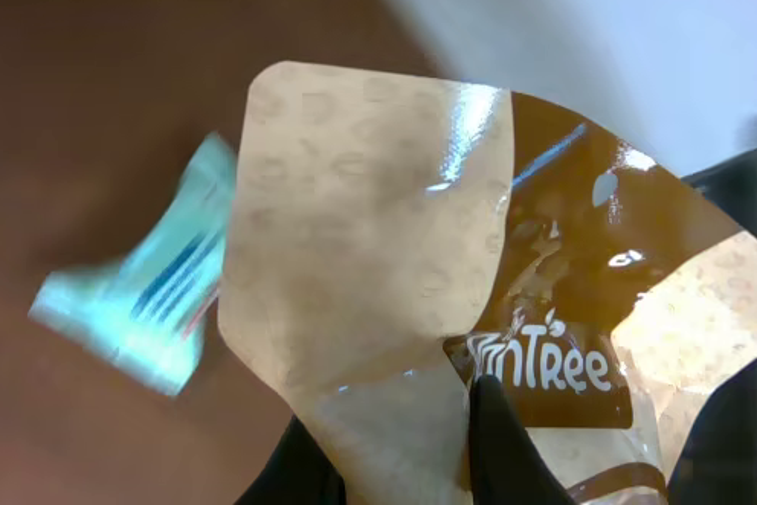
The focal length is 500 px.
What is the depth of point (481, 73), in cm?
53.4
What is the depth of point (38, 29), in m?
0.279
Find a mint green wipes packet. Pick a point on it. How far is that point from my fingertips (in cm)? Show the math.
Where the fingertips would meet: at (409, 407), depth ≈ 9.5 cm
Mint green wipes packet: at (125, 305), depth ≈ 28.0 cm
Ahead = object depth - fingertip depth = 28.0 - 9.5 = 18.5 cm
Right of the fingertips ≈ -16.3 cm
Down from the fingertips ≈ 0.8 cm
Straight-line distance = √(ahead² + right² + down²) = √(18.5² + (-16.3)² + 0.8²) = 24.7 cm
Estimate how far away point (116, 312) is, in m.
0.277
